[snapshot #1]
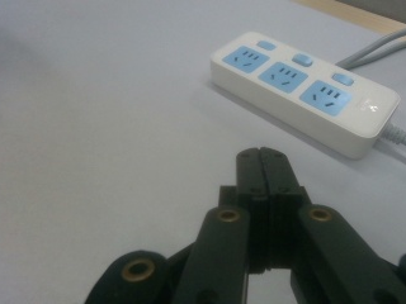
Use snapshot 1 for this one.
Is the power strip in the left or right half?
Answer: Right.
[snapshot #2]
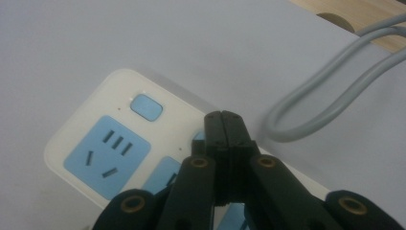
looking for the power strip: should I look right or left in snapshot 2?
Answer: Left.
